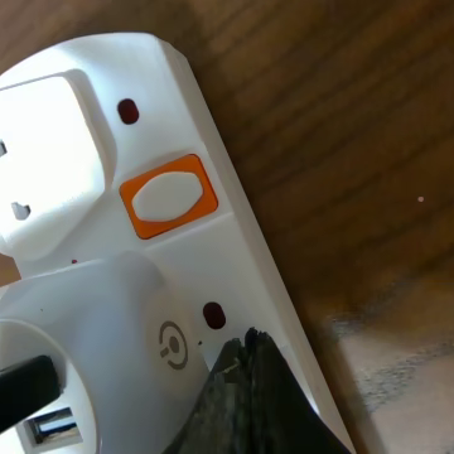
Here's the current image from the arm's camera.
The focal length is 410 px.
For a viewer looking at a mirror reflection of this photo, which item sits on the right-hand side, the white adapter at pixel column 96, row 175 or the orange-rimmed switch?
the white adapter
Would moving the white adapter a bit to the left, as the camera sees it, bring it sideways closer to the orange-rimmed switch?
no
